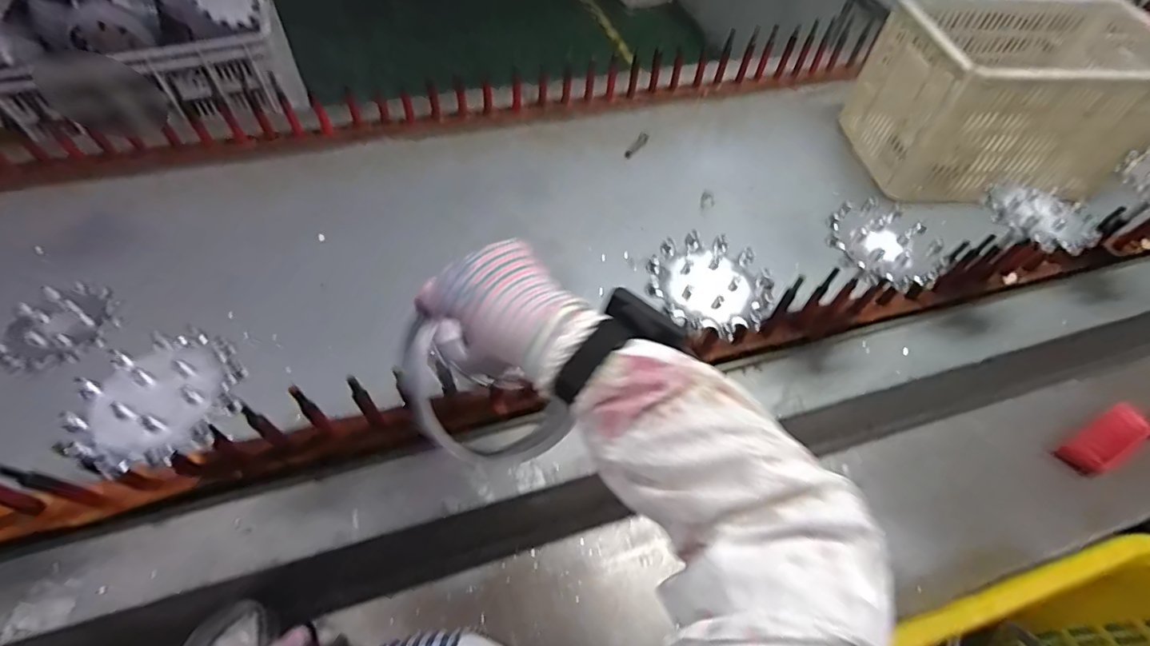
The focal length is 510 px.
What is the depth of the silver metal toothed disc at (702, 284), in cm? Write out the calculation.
Endpoints: (647, 285), (774, 284)
Actual size ≈ 15.1 cm
Size in pixels = √((774 - 647)² + (285 - 284)²) = 127 px
Depth = focal length · actual size / size in pixels = 510 · 15.1 / 127 = 60.6 cm
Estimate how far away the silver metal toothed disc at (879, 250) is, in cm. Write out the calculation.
Endpoints: (838, 207), (931, 285)
Actual size ≈ 15.8 cm
Size in pixels = √((931 - 838)² + (285 - 207)²) = 121 px
Depth = focal length · actual size / size in pixels = 510 · 15.8 / 121 = 66.6 cm
